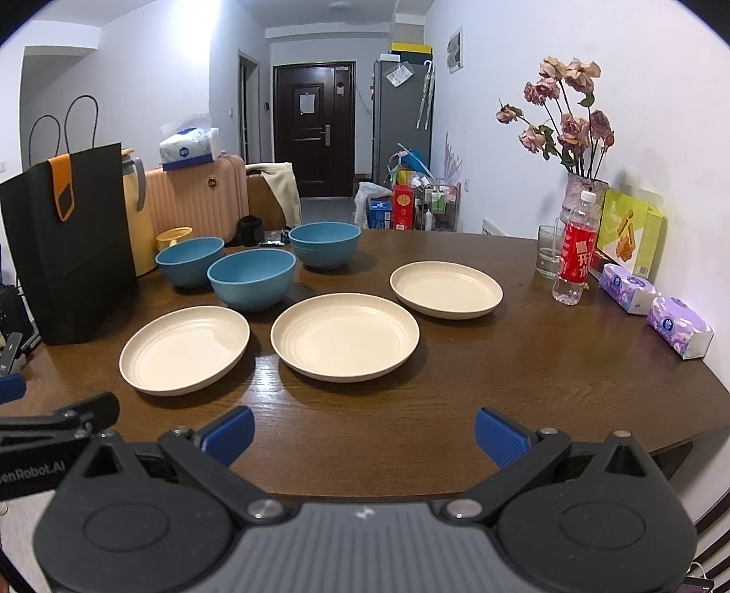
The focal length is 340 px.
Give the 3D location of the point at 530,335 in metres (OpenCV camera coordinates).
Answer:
(0.269, 0.010, 0.510)

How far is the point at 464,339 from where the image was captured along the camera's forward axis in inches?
19.60

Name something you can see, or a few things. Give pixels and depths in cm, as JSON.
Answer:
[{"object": "red-labelled bottle", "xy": [575, 256], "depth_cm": 54.9}]

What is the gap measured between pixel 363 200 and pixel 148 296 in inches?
85.35

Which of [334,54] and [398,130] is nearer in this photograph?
[398,130]

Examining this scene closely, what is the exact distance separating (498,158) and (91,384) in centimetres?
188.3

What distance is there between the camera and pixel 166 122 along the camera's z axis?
2280 mm

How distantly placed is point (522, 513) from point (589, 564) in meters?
0.018

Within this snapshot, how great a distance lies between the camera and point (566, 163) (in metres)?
0.743

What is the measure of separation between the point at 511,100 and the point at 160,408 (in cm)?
180.3

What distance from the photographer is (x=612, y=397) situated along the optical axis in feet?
1.241

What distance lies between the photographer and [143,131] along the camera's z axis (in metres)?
2.273

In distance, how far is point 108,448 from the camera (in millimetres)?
66

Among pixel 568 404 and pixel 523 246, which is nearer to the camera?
pixel 568 404

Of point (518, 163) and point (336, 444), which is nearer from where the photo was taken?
point (336, 444)

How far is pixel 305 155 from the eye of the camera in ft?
15.409

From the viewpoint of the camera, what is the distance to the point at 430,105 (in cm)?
279.6

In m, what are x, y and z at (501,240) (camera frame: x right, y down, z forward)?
(0.398, -0.260, 0.919)
